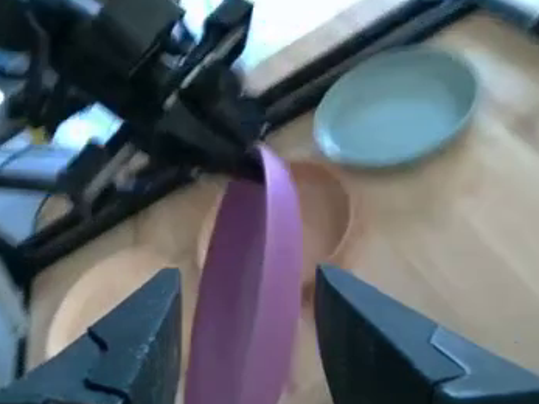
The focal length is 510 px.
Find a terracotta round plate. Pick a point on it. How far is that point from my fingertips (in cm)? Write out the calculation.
Where the fingertips would meet: at (249, 287), depth ≈ 10.9 cm
Terracotta round plate: at (114, 278), depth ≈ 66.4 cm
Ahead = object depth - fingertip depth = 66.4 - 10.9 = 55.5 cm
Right of the fingertips ≈ -12.5 cm
Down from the fingertips ≈ 8.4 cm
Straight-line distance = √(ahead² + right² + down²) = √(55.5² + (-12.5)² + 8.4²) = 57.5 cm
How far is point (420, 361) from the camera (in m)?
0.065
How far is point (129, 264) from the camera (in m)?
0.658
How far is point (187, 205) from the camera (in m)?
0.692
